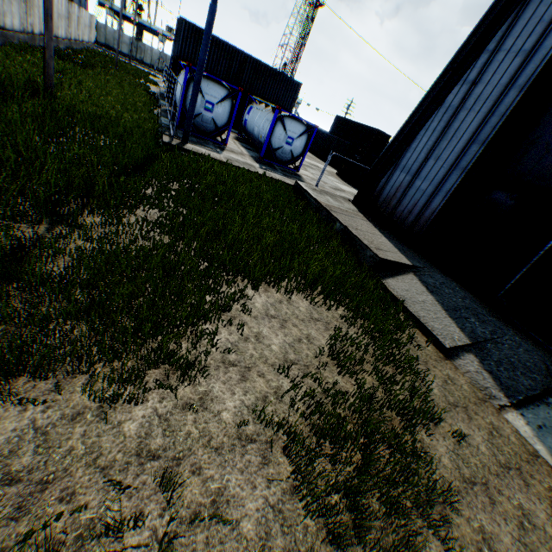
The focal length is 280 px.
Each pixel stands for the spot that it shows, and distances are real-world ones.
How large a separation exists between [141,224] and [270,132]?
45.2ft

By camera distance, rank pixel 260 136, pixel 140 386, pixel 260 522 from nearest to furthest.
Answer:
pixel 260 522
pixel 140 386
pixel 260 136

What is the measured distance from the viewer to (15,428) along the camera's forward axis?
2369 mm

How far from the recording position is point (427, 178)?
36.1 ft

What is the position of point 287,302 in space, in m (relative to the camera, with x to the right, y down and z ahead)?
(0.24, 0.53, 5.59)

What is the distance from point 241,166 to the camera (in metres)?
13.5

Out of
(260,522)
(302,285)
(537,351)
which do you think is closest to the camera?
(260,522)

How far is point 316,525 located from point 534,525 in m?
3.19

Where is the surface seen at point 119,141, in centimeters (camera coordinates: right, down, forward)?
(-531, -455, 937)

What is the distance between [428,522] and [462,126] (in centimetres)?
1190

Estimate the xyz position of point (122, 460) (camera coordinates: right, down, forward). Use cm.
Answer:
(-137, 165, 247)

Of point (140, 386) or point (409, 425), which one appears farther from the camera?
point (409, 425)

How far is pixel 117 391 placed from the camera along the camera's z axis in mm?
2936

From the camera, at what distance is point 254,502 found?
8.52 ft

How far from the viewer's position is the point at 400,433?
3721 mm

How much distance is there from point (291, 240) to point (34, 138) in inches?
264

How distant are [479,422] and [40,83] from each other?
56.4 ft

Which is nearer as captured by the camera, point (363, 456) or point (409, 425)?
point (363, 456)

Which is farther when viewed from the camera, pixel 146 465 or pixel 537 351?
pixel 537 351

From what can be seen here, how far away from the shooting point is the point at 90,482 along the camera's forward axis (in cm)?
227

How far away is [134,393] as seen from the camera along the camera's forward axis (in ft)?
9.36

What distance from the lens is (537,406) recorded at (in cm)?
549

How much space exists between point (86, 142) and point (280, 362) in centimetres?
849
